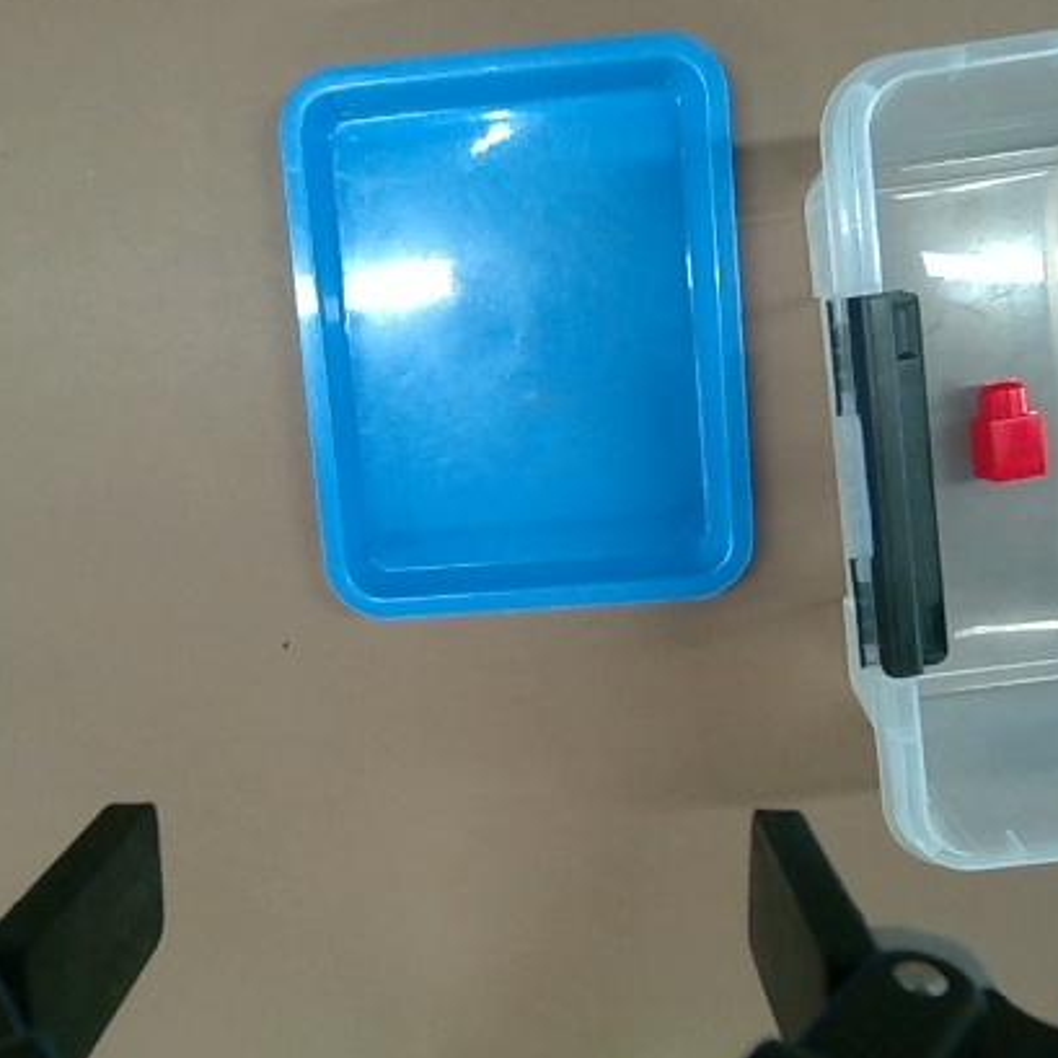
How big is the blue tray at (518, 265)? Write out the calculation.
Real size ~ 33.0 cm
Edges: (499, 52), (542, 607)
Size in the image = sqrt((542 - 499)**2 + (607 - 52)**2) = 557 px
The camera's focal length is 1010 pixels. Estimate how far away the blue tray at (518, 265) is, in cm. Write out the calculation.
Distance = focal length * real size / size in the image = 1010 * 33.0 / 557 = 59.8 cm
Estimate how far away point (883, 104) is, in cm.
45.7
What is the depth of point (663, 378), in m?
0.623
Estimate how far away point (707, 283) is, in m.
0.599
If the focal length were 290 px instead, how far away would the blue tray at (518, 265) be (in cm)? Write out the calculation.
Distance = focal length * real size / size in the image = 290 * 33.0 / 557 = 17.2 cm
